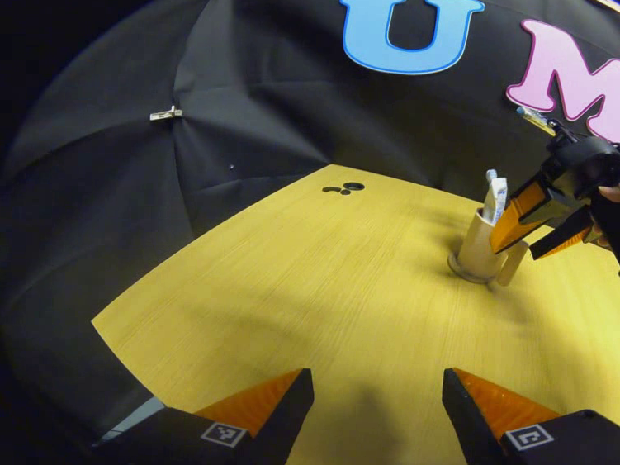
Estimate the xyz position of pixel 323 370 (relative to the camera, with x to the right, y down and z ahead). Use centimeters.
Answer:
(0.6, 15.3, 23.0)

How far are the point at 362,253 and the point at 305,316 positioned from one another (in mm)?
160

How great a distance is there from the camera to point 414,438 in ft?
0.498

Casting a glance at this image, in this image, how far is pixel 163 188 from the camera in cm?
62.5

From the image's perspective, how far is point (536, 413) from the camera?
0.053 metres

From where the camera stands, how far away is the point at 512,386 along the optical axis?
178 millimetres

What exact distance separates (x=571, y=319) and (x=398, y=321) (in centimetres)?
31.6

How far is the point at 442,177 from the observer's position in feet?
2.089

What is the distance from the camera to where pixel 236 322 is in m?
0.286

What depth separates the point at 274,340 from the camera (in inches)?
10.43

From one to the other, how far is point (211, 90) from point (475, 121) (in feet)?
2.287

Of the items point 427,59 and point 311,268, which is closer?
point 311,268

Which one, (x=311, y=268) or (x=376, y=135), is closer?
(x=311, y=268)

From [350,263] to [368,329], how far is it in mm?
130

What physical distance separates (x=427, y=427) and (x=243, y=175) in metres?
0.788

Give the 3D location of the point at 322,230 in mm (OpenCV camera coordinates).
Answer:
(22, -3, 468)

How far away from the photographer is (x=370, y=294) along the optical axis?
0.326 meters

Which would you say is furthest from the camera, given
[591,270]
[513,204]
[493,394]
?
[591,270]

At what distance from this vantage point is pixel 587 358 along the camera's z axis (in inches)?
6.79

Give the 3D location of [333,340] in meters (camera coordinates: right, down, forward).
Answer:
(0.021, 0.132, 0.263)

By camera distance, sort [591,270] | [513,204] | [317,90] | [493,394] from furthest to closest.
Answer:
[317,90] > [591,270] > [513,204] > [493,394]

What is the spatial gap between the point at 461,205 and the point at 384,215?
24.3 cm

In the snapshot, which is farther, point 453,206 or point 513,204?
point 453,206
